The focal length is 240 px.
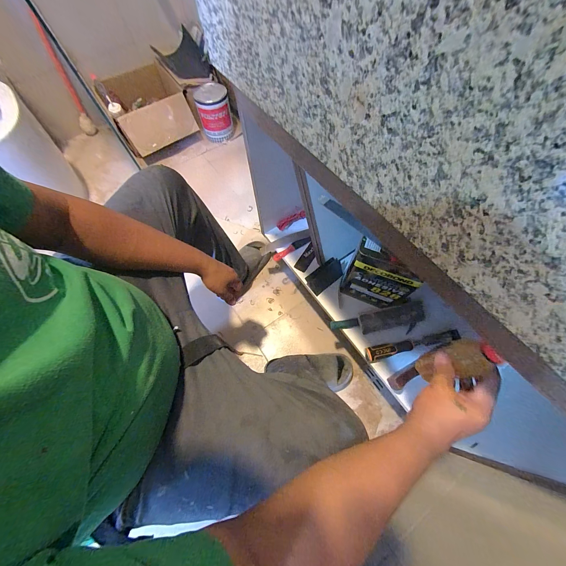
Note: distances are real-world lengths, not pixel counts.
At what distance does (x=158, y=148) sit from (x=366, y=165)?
1.372 m

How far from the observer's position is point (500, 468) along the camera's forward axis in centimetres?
41.9

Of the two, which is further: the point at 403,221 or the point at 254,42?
the point at 254,42

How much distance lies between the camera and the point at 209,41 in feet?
1.269

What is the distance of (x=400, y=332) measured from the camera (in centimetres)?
69.8

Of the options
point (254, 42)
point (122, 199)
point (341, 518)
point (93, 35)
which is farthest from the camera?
point (93, 35)

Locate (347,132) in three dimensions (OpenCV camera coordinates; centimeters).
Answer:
(6.7, -15.6, 25.1)

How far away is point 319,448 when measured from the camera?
322mm

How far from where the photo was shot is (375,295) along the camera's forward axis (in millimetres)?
676

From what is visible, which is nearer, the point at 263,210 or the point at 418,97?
the point at 418,97

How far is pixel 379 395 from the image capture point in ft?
2.565

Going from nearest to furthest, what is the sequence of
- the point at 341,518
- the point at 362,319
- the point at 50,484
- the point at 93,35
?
the point at 50,484 < the point at 341,518 < the point at 362,319 < the point at 93,35

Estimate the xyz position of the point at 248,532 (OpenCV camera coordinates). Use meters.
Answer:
(-0.033, 0.234, 0.227)

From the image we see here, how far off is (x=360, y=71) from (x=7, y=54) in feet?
5.816

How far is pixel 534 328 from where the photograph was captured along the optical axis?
0.200 metres

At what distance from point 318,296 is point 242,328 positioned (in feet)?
1.022

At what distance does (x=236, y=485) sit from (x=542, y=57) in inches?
18.04

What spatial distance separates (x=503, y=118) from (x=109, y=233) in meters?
0.481

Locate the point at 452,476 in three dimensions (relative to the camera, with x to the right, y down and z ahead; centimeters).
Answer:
(33.4, 38.2, 48.0)

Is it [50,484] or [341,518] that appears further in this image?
[341,518]

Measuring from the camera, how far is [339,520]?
0.735 feet

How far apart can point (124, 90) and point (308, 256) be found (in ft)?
4.832

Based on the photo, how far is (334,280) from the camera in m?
0.768
